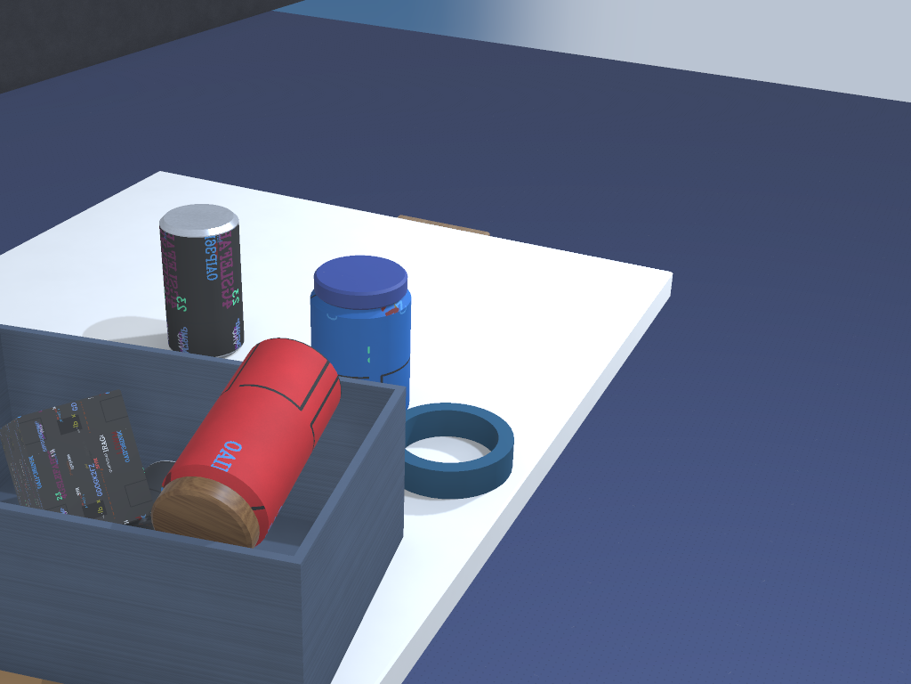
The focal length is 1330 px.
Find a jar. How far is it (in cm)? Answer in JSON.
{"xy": [250, 446], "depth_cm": 75.1}
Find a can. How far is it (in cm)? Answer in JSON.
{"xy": [202, 280], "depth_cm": 110.9}
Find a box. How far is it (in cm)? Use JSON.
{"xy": [78, 460], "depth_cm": 80.4}
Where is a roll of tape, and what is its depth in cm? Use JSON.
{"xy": [457, 473], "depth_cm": 96.3}
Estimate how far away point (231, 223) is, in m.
1.110
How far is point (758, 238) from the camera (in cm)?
362.2
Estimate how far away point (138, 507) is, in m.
0.815
